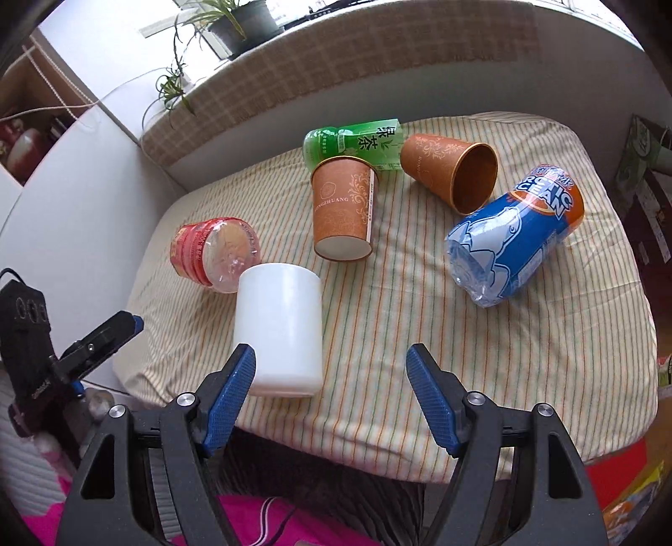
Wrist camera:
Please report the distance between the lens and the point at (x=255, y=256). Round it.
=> The camera is 28 cm from the point at (x=255, y=256).
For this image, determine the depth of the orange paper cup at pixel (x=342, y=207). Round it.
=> 21 cm.
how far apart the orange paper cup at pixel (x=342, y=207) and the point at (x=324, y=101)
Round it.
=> It's about 32 cm.
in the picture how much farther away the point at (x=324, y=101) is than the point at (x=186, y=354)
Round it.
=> About 11 cm.
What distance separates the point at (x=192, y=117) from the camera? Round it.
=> 43 cm, roughly.
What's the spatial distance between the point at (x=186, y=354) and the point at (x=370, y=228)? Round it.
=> Around 26 cm, point to point.
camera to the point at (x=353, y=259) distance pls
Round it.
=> 24 cm, roughly.
